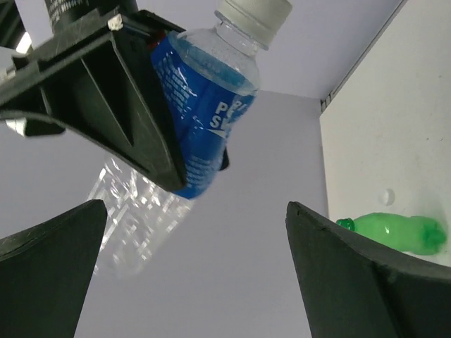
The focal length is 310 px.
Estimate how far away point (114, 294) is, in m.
0.684
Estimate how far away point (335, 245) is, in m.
0.093
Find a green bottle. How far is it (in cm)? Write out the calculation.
Location: (394, 231)
Edge pixels: (337, 220), (446, 240)
Size in the image = sqrt((446 - 337)^2 + (240 - 220)^2) = 111 px
True size: about 16.2 cm
Depth = focal length * true size / size in the image = 310 * 16.2 / 111 = 45.2 cm
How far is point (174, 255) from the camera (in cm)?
74.0
